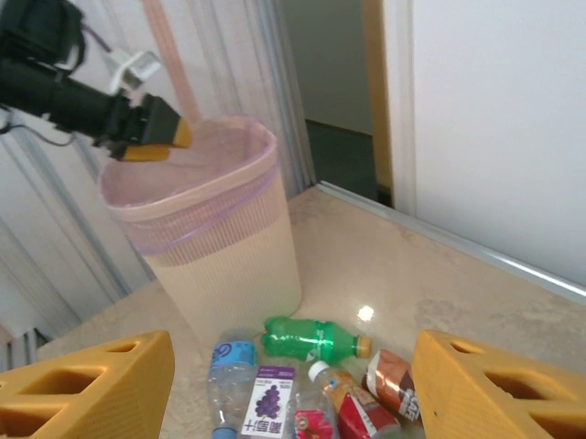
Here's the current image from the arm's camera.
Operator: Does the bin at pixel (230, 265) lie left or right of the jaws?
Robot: left
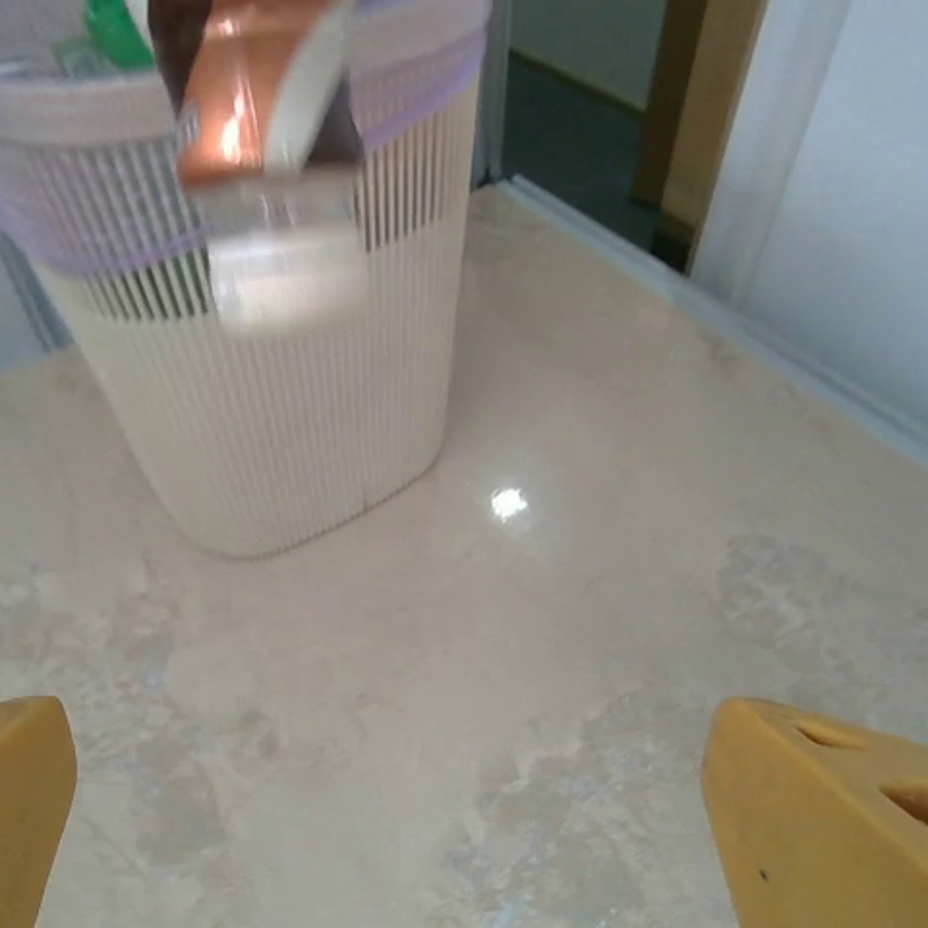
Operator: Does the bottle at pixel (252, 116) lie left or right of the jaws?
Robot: left
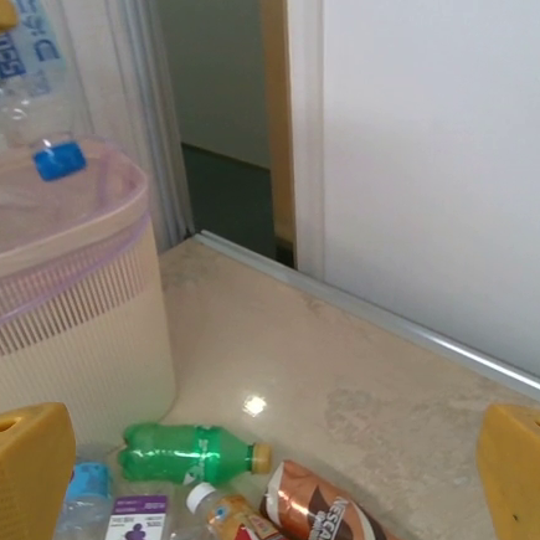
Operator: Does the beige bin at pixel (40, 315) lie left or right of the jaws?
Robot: left
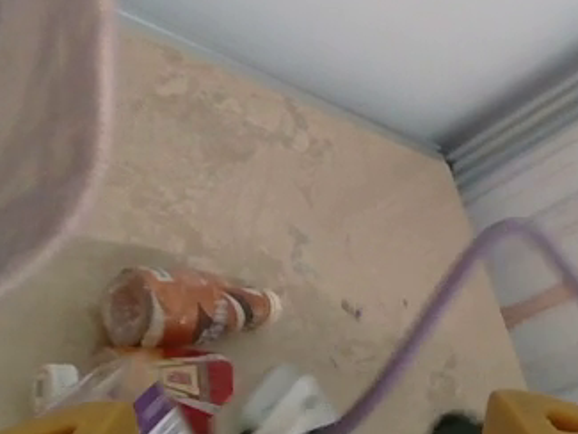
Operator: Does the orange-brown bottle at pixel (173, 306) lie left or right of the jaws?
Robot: left
